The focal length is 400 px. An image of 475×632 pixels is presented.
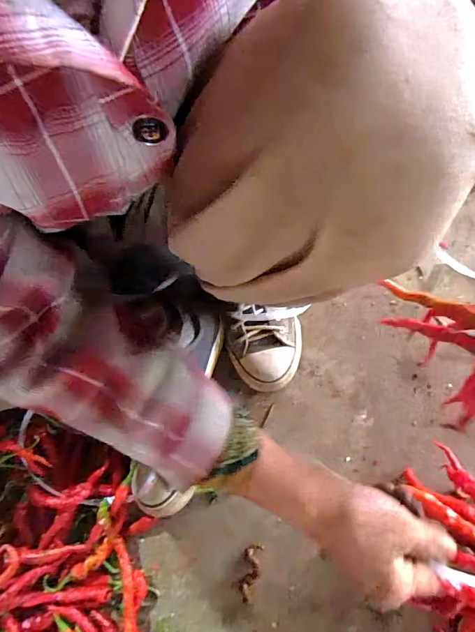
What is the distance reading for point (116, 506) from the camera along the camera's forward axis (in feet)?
1.36

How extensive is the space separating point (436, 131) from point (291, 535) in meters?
0.43

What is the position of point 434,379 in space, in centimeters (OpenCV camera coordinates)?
(24.1, 7.8, 48.4)

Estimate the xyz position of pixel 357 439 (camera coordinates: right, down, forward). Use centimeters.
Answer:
(14.1, 14.4, 46.4)

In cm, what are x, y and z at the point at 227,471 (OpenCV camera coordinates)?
(-0.7, 10.2, 25.9)

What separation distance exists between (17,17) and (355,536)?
305 millimetres

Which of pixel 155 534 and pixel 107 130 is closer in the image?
pixel 107 130

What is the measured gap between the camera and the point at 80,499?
40.9 centimetres

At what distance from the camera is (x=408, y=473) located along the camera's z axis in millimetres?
444

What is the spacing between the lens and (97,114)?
15.9 centimetres

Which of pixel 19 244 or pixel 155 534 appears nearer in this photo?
pixel 19 244

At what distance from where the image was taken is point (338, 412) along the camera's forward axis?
0.48 meters

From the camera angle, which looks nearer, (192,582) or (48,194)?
(48,194)

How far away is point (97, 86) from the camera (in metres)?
0.15

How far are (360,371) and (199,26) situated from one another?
422 mm

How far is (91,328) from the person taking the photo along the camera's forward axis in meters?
0.25

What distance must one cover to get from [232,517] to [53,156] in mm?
408

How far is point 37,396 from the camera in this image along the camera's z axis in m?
0.24

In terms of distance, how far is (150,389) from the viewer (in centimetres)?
25.6

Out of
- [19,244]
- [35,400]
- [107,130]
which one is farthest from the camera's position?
[35,400]

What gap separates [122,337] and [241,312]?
21.5 cm

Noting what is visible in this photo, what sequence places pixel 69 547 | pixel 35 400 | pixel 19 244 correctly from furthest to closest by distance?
1. pixel 69 547
2. pixel 35 400
3. pixel 19 244

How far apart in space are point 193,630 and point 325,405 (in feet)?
0.90
